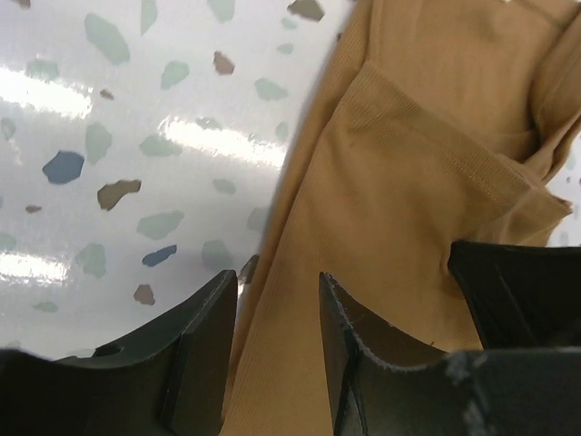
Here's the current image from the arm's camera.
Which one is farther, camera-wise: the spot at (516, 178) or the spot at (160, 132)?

The spot at (516, 178).

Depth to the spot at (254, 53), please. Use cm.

16.7 cm.

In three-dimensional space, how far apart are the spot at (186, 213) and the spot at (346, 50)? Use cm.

11.4 cm.

